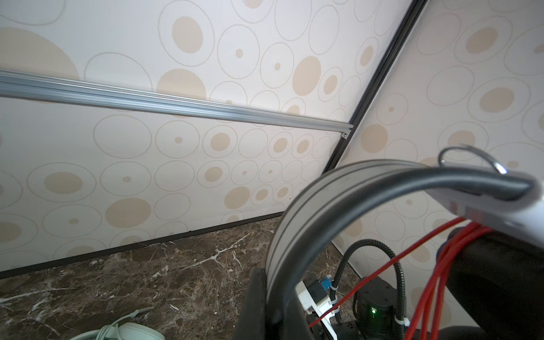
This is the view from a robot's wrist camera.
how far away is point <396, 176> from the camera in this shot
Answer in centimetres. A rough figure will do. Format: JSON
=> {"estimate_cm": 6}
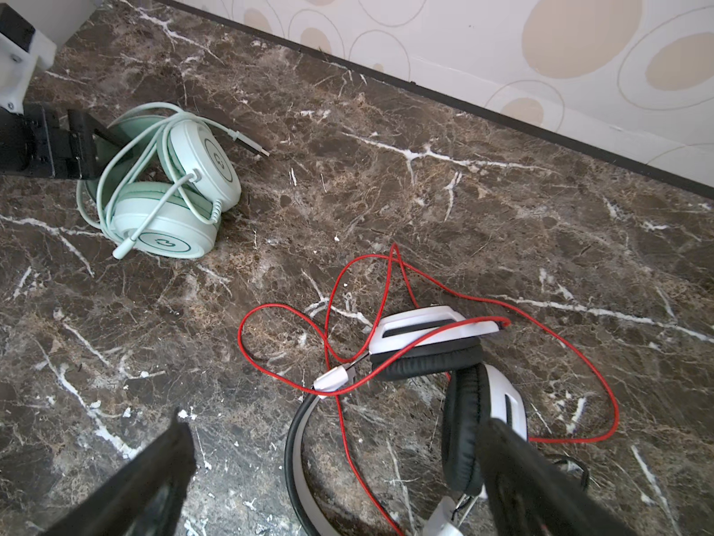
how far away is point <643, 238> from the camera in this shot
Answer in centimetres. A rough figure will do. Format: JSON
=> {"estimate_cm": 38}
